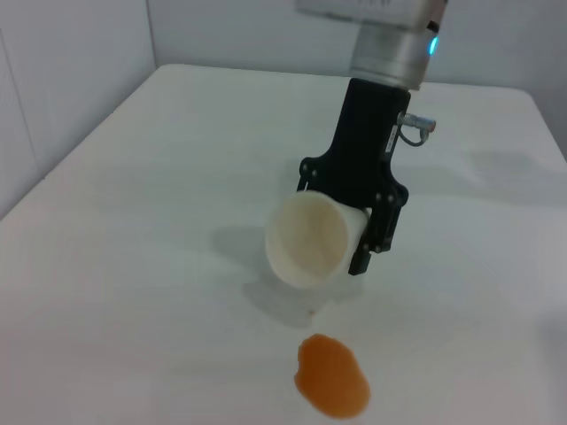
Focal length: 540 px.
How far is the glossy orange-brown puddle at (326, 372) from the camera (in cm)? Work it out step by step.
True span ≈ 6.6 cm
Opposite edges: (300, 346), (363, 409)
Span in the image = √((363 − 300)² + (409 − 346)²) = 89 px
Distance from the camera = focal length × true span ÷ span in the image = 540 × 6.6 ÷ 89 = 40.0 cm
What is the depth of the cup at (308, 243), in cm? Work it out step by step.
True span ≈ 7.5 cm
Opposite edges: (290, 285), (329, 198)
Span in the image = √((329 − 290)² + (285 − 198)²) = 95 px
Distance from the camera = focal length × true span ÷ span in the image = 540 × 7.5 ÷ 95 = 42.6 cm
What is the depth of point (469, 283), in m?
0.475
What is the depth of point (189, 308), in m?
0.442
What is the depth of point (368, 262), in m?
0.447
